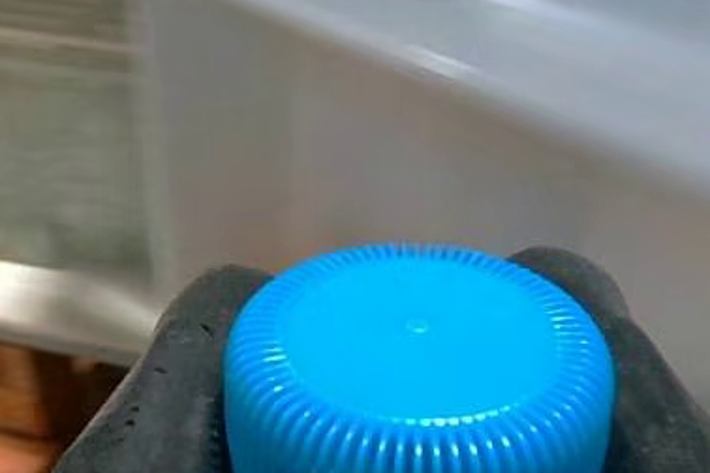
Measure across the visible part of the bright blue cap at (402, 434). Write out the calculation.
Actual size: about 3.1 cm
Endpoints: (228, 434), (607, 434)
Apparent size = 607 - 228 = 379 px
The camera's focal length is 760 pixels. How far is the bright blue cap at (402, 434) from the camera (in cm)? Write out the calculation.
Depth = focal length * actual size / apparent size = 760 * 3.1 / 379 = 6.2 cm
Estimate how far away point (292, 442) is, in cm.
5.8
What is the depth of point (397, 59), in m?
0.26
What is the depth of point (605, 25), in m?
0.26
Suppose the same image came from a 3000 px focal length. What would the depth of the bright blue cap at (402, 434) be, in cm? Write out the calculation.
Depth = focal length * actual size / apparent size = 3000 * 3.1 / 379 = 24.5 cm
